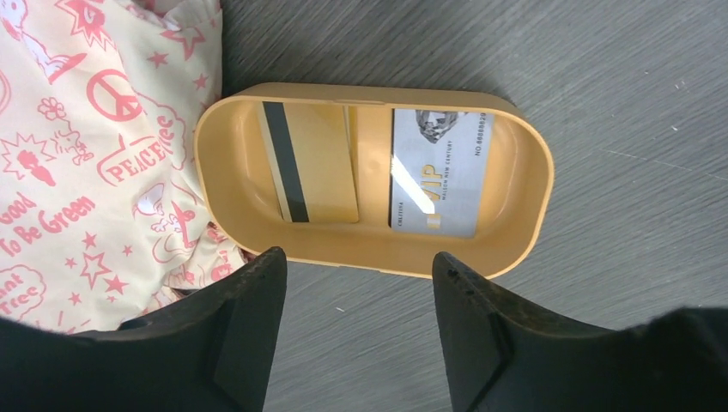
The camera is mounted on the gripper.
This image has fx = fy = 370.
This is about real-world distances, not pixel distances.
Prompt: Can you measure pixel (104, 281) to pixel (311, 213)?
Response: approx. 169 millimetres

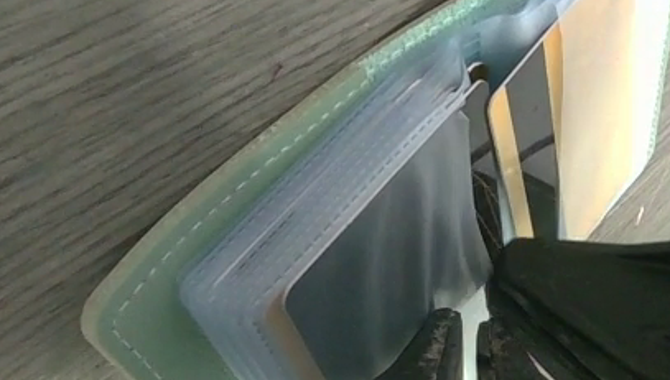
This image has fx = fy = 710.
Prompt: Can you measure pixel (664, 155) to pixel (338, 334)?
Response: approx. 180 millimetres

